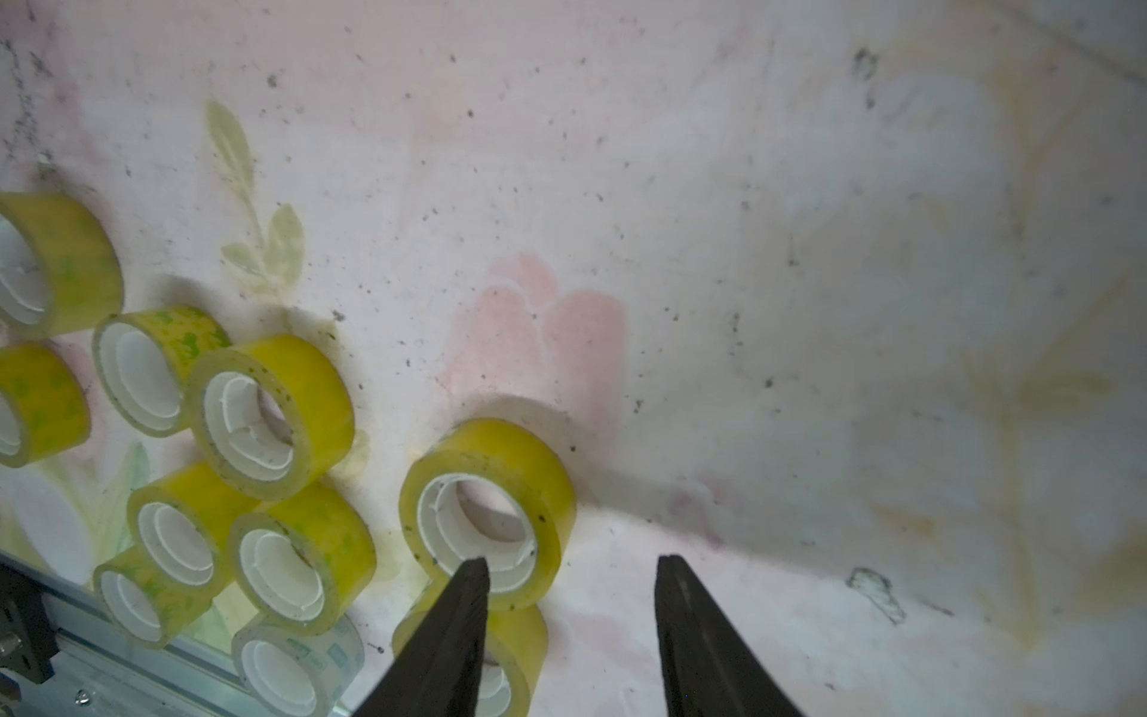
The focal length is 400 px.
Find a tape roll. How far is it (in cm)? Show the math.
Position in the image: (491, 456)
Endpoints: (410, 469), (564, 548)
Size in the image = √((564 − 410)² + (548 − 469)²) = 173 px
Actual size ≈ 4.7 cm
Depth = focal length × actual size / size in the image = 400 × 4.7 / 173 = 10.9 cm
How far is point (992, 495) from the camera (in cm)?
9.0
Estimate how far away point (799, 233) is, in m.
0.09
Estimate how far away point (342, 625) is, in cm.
16.3
